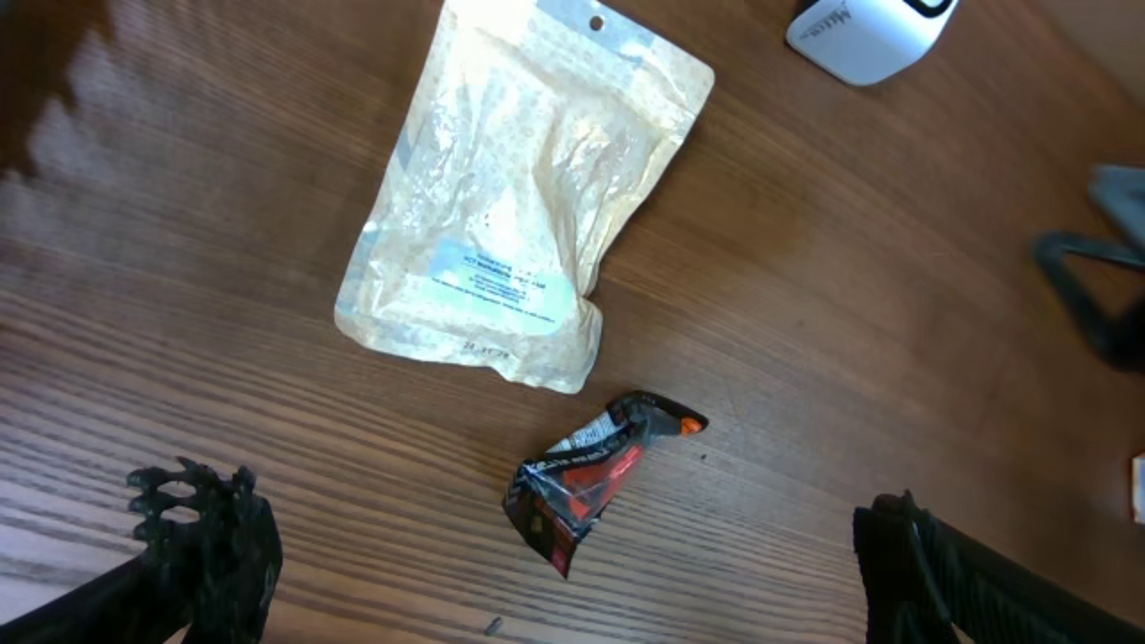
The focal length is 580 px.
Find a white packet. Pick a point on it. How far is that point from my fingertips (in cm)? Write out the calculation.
Where the fingertips would meet: pixel (569, 529), depth ≈ 9.5 cm
White packet: pixel (559, 97), depth ≈ 32.4 cm
Ahead = object depth − fingertip depth = 32.4 − 9.5 = 22.9 cm
Right of the fingertips ≈ -0.8 cm
Down from the fingertips ≈ -16.0 cm
Distance = √(ahead² + right² + down²) = √(22.9² + (-0.8)² + (-16.0)²) = 27.9 cm
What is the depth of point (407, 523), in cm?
33.1
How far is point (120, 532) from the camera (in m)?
0.28
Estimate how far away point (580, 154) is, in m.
0.33
